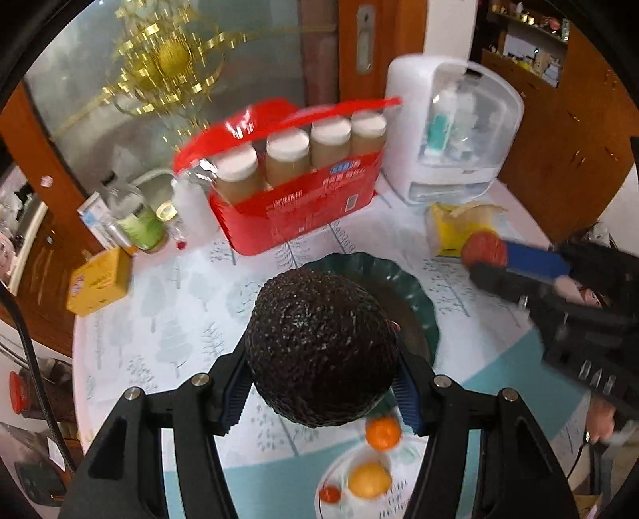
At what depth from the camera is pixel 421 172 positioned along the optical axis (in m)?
0.38

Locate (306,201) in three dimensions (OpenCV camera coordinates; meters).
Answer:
(-0.017, -0.103, 0.354)

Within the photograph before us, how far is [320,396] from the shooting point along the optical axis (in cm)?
6.6

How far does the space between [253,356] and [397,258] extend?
14.50 inches

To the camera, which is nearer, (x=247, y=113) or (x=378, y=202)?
(x=247, y=113)

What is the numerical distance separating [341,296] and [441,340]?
31.9 cm

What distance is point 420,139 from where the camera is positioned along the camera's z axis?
32.7cm

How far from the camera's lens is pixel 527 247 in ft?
0.37

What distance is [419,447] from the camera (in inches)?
9.90

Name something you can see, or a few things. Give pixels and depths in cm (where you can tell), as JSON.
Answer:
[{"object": "white plate", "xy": [343, 459], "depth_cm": 25.3}, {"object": "yellow fruit", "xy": [370, 478], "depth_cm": 20.3}, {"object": "dark green scalloped plate", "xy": [419, 296], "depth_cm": 34.6}, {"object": "small red fruit", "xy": [329, 494]}]

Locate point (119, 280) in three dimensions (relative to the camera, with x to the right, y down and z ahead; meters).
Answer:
(-0.390, 0.019, 0.366)

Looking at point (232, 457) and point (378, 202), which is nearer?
point (232, 457)

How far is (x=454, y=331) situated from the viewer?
335mm

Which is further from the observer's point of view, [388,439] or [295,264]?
[295,264]

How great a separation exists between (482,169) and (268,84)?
452 mm

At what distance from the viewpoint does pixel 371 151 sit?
1.103 feet

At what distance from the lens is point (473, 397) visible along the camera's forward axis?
2.49 inches

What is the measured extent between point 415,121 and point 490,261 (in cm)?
30.9
